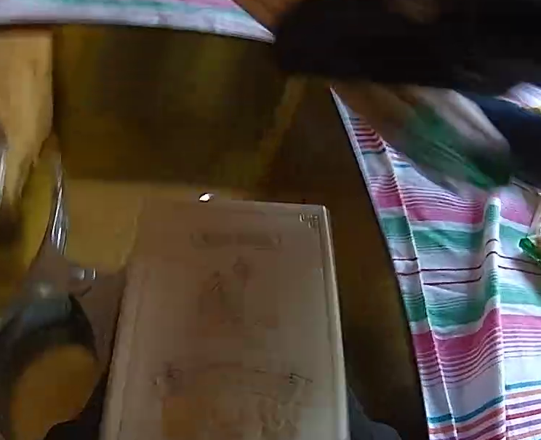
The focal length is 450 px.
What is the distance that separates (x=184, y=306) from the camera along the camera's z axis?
0.094 meters

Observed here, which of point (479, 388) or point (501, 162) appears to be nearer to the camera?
point (501, 162)

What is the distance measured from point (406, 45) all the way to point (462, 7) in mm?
13

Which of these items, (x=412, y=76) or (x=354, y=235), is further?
(x=354, y=235)

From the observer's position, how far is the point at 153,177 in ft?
0.650

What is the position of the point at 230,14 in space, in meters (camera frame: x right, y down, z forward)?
(-0.025, -0.148, 0.297)

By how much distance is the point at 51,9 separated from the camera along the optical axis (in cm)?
24.9

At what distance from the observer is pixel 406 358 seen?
0.114 metres

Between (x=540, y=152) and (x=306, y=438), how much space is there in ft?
0.294

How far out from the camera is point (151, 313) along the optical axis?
92 mm

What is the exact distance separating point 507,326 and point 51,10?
0.332 meters

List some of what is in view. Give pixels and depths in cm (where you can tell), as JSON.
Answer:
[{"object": "pale flat box", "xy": [225, 397], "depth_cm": 8.2}, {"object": "open container", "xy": [174, 99], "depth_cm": 20.6}, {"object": "glass jar", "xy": [43, 368]}]

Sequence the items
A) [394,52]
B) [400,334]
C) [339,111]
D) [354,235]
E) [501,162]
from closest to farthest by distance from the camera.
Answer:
1. [394,52]
2. [501,162]
3. [400,334]
4. [354,235]
5. [339,111]

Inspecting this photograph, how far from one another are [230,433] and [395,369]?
0.194 feet

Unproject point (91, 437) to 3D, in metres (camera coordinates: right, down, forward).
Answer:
(-0.034, 0.042, 0.074)

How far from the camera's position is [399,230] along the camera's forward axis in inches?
8.48

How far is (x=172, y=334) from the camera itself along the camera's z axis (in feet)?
0.293

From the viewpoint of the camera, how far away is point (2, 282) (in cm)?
14.3
